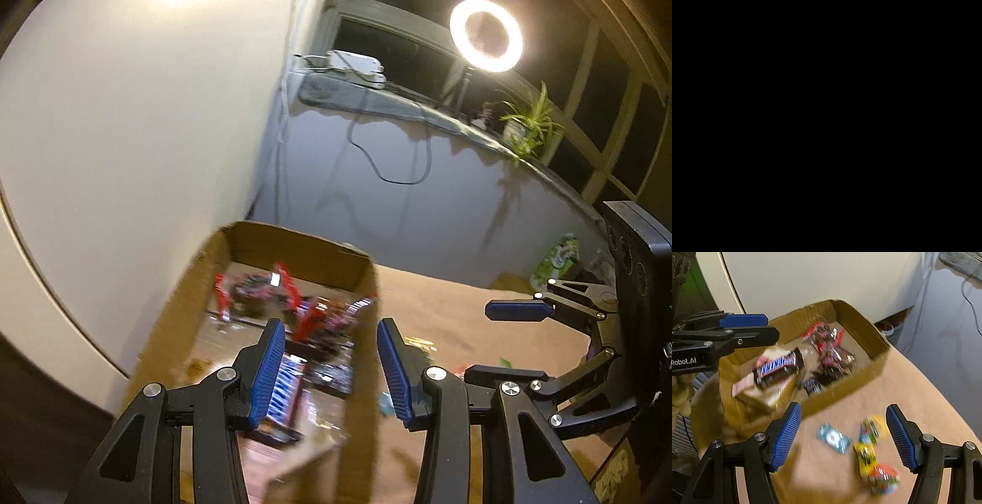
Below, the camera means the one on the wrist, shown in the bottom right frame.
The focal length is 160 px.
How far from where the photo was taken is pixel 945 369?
57.3 cm

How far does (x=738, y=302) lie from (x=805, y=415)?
22.9 cm

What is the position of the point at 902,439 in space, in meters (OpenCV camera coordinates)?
(0.042, 0.036, 0.079)

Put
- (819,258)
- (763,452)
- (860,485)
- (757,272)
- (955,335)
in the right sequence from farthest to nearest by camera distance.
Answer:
(955,335) > (819,258) > (757,272) > (860,485) > (763,452)

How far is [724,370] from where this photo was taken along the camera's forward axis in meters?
0.236

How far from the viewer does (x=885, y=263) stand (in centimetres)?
32.8

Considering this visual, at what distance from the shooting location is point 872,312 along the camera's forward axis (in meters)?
0.468

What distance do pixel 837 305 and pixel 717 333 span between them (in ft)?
0.821

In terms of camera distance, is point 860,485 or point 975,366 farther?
point 975,366

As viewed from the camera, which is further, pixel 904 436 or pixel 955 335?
pixel 955 335

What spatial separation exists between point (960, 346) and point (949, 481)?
0.538 meters

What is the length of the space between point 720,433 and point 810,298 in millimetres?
331

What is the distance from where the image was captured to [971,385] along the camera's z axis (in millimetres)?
463

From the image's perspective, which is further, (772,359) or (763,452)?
(772,359)

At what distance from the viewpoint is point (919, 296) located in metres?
0.508

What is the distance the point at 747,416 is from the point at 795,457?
104mm

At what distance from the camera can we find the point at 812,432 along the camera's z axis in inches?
8.70

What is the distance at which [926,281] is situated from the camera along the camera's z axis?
43.3 centimetres

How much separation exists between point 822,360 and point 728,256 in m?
0.235

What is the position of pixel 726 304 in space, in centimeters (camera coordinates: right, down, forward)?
(-18.2, -12.3, 21.6)

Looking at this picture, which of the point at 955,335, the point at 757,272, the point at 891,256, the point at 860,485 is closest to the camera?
the point at 860,485

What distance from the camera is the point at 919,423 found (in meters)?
0.205

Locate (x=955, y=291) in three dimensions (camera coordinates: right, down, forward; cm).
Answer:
(44.2, -29.5, 35.1)
